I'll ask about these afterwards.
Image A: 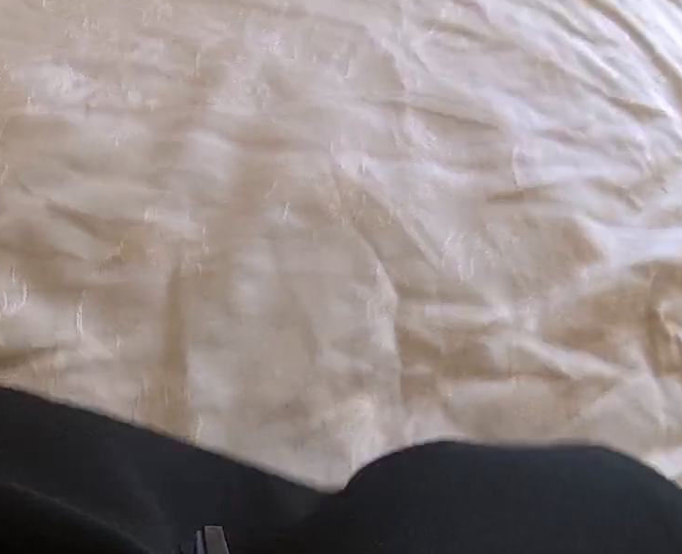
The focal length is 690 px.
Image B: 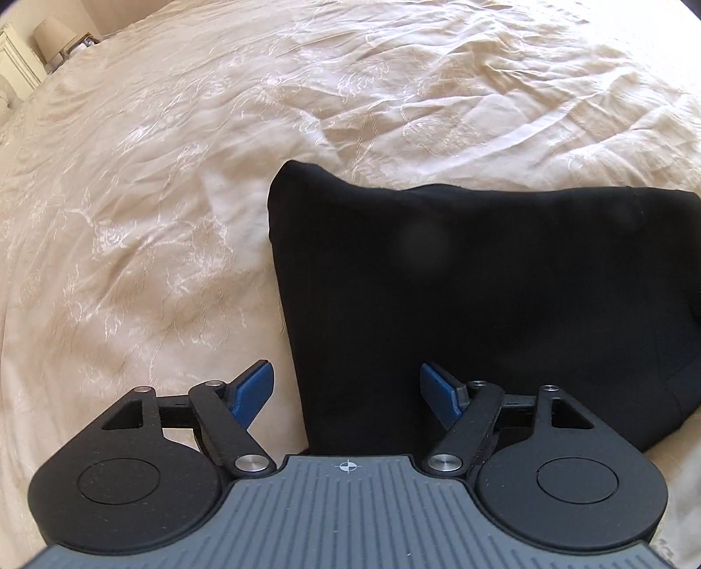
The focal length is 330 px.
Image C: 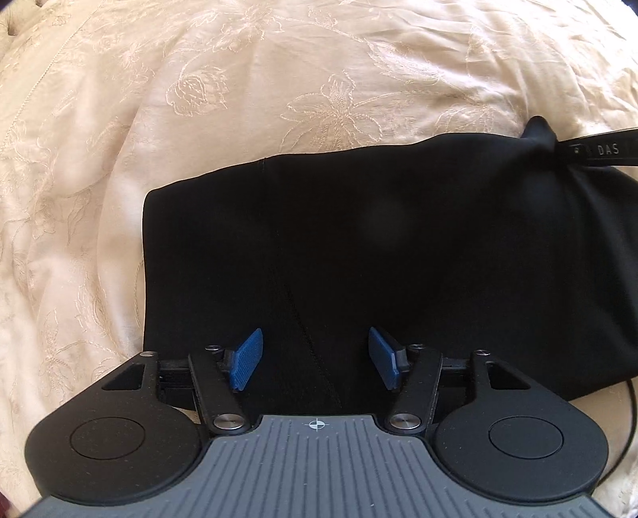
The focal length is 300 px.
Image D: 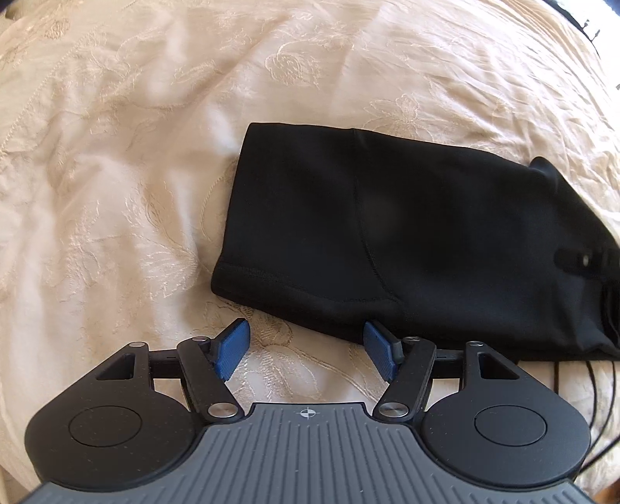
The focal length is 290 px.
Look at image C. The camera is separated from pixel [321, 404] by 0.140 m.
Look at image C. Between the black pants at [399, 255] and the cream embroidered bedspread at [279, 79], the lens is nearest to the black pants.
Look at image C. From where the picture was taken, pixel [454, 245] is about 0.143 m away.
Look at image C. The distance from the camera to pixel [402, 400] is 0.067 m.
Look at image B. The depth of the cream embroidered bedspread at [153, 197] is 0.232 m.
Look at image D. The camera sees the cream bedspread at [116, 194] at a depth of 0.193 m.
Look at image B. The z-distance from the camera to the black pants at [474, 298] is 0.144 m.
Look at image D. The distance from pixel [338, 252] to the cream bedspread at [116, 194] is 0.181 m.
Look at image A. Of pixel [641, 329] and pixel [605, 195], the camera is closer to pixel [641, 329].
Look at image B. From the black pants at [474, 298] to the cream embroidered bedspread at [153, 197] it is 0.254 m.
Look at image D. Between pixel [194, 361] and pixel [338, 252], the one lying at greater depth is pixel [338, 252].
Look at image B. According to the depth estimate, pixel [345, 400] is 0.140 m from the camera.
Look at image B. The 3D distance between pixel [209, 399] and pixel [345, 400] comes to 0.067 m.
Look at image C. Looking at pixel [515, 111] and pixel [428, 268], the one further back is pixel [515, 111].
